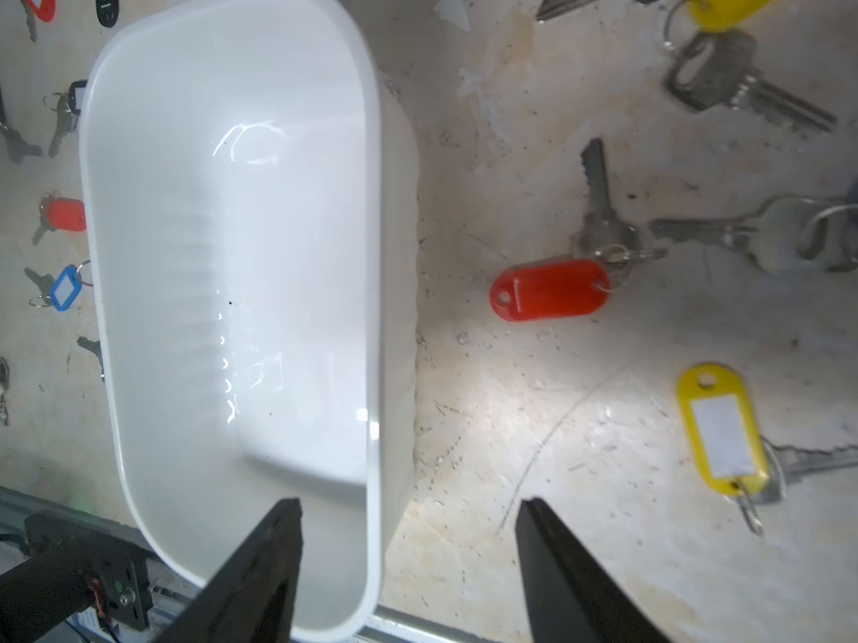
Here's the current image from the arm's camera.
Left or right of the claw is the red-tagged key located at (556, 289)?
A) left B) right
B
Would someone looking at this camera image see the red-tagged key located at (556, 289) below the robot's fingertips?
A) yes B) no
B
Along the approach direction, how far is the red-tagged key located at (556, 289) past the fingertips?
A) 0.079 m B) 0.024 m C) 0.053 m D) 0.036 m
A
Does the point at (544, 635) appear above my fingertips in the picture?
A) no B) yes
A
